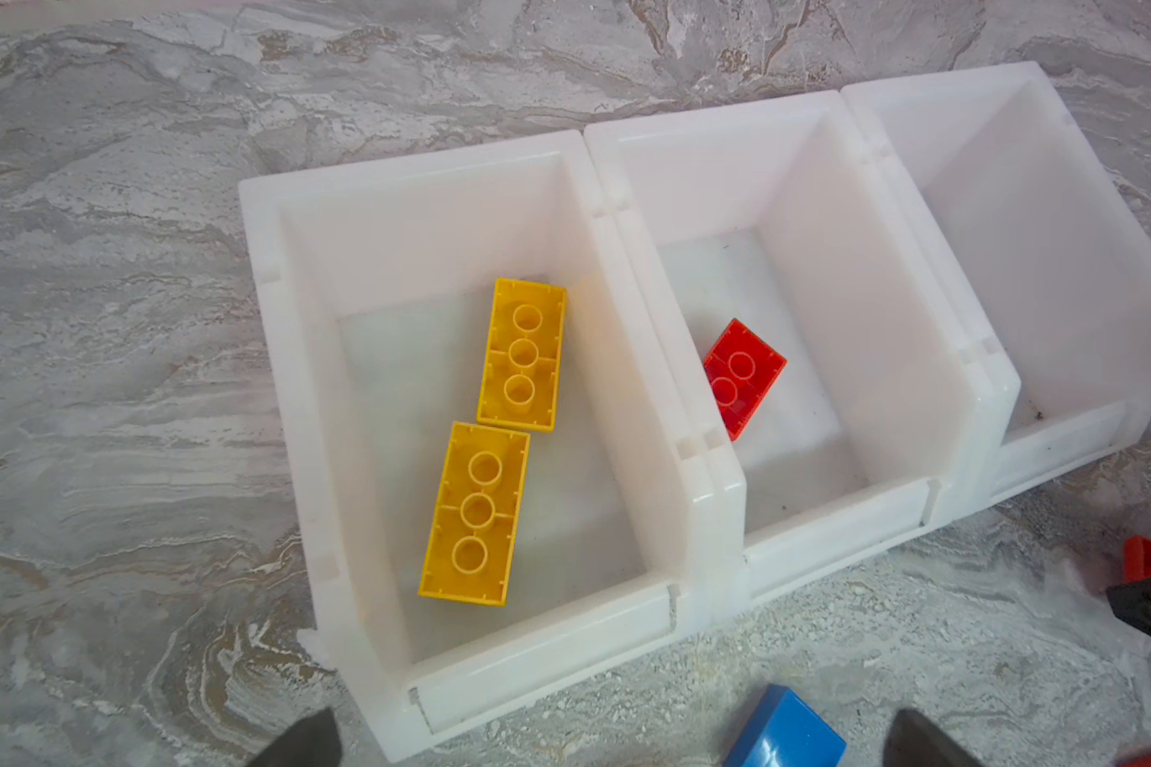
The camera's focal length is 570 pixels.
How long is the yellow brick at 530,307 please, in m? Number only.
0.064
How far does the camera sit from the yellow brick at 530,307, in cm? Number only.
25.2
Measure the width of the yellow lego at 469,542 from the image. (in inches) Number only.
1.3
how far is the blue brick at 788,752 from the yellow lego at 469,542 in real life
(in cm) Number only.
14.8
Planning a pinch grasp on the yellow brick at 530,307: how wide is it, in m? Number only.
0.032
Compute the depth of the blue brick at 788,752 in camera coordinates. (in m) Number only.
0.224
